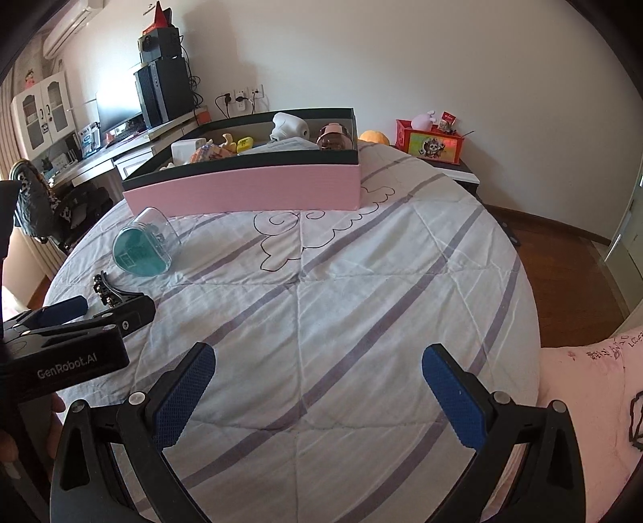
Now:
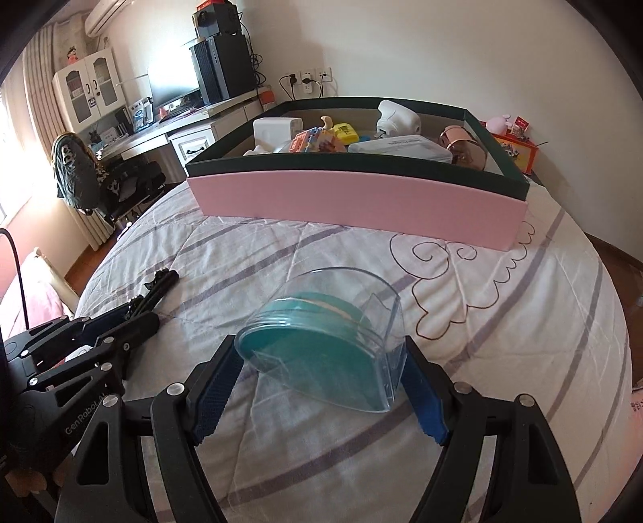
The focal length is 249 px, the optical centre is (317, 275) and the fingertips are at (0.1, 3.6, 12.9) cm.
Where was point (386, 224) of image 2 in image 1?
[256, 206]
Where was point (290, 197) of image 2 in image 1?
[189, 197]
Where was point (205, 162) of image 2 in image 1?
[135, 178]
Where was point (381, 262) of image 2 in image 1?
[244, 229]
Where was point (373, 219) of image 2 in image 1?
[247, 204]
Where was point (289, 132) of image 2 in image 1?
[195, 150]
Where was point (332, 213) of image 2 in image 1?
[218, 203]
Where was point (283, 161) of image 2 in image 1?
[181, 171]
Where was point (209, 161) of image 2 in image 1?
[137, 177]
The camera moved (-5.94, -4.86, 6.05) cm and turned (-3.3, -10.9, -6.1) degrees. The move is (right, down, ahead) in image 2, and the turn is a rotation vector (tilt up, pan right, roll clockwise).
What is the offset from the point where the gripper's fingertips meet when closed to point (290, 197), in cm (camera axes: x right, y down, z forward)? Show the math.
Match in image 1: (189, 197)
Lens distortion: too large to triangulate
Estimated depth: about 18.2 cm
Right of the camera: about -2.0 cm
Down from the camera: about -5.9 cm
From the fingertips = (right, down, depth) - fingertips = (-2.0, -5.9, 18.2) - (0.1, 3.6, 12.9) = (-2.1, -9.5, 5.3) cm
Between the fingers? no
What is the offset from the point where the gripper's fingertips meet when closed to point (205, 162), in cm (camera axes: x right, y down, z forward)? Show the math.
Match in image 1: (135, 178)
Lens distortion: too large to triangulate
Estimated depth: about 18.0 cm
Right of the camera: about -9.5 cm
Down from the camera: about -9.6 cm
From the fingertips = (right, down, depth) - fingertips = (-9.5, -9.6, 18.0) - (0.1, 3.6, 12.9) = (-9.6, -13.2, 5.1) cm
Between the fingers? no
